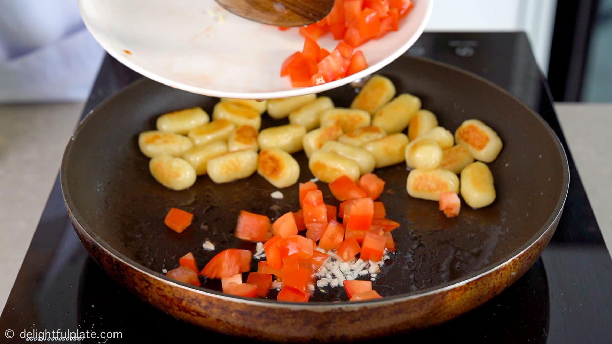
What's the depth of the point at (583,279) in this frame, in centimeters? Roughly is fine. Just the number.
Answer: 47
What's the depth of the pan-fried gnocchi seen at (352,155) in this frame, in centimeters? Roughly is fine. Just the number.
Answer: 55
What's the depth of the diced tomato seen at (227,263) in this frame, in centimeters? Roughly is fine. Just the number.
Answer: 48
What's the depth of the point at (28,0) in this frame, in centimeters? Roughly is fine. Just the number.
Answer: 62
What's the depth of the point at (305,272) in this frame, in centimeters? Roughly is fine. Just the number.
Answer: 47
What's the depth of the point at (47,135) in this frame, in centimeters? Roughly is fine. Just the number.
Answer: 63
